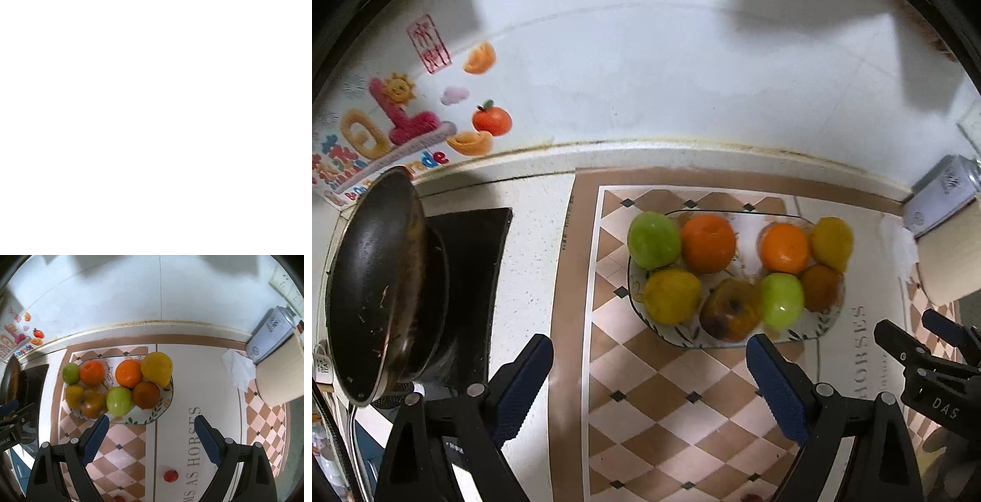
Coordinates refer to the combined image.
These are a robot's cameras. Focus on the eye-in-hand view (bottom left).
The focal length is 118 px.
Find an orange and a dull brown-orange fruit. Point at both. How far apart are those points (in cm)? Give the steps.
Orange: pixel (129, 373), depth: about 23.0 cm
Dull brown-orange fruit: pixel (146, 395), depth: about 21.0 cm
Difference in the image plane: about 5.3 cm
Depth difference = 23.0 - 21.0 = 2.0 cm
Distance = sqrt(difference in the image plane^2 + depth difference^2) = sqrt(5.3^2 + 2.0^2) = 5.7 cm
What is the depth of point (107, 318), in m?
0.27
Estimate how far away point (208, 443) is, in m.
0.08
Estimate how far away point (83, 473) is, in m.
0.04
